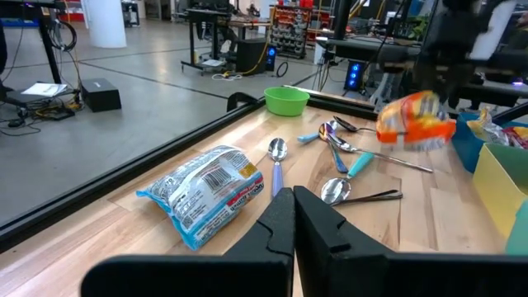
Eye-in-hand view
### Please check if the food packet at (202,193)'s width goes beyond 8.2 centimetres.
yes

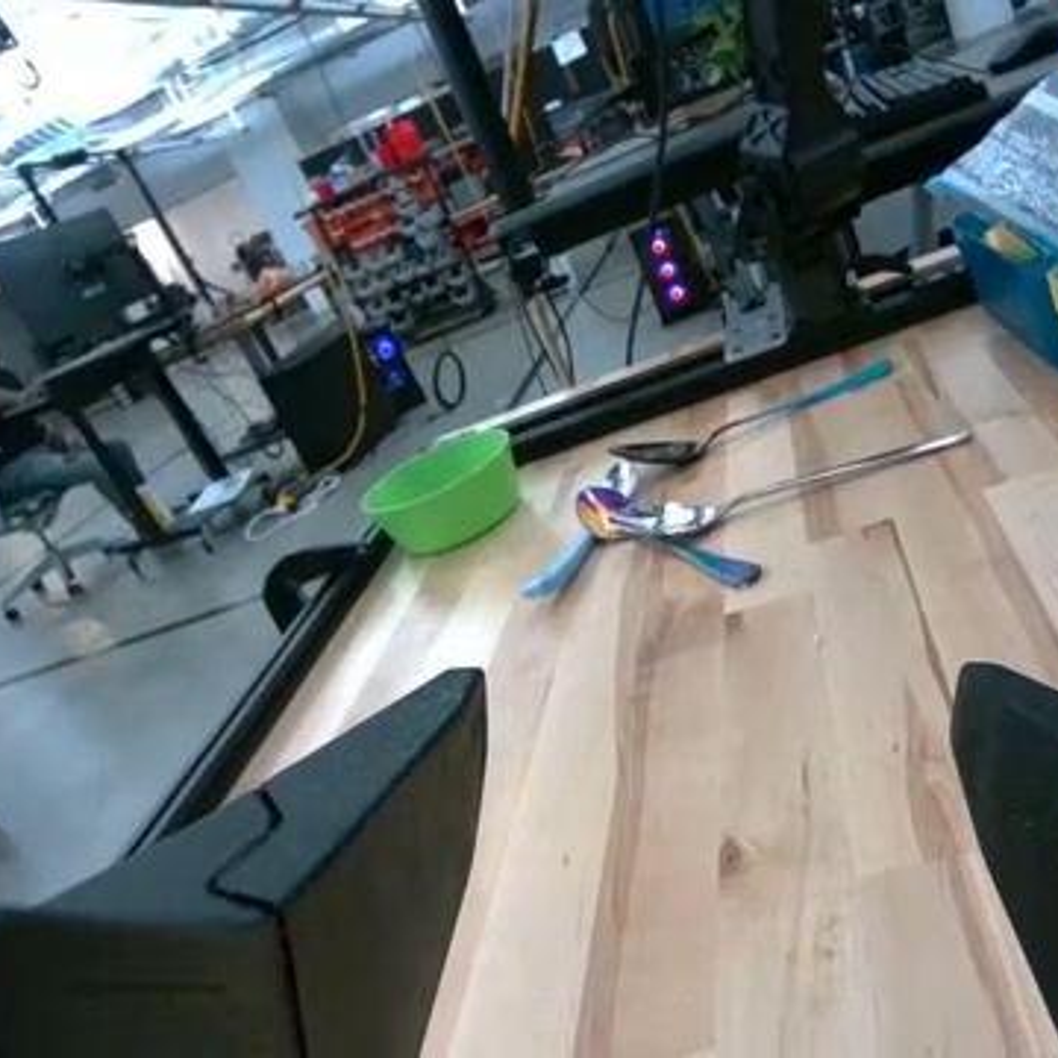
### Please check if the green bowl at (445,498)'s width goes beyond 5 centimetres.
yes

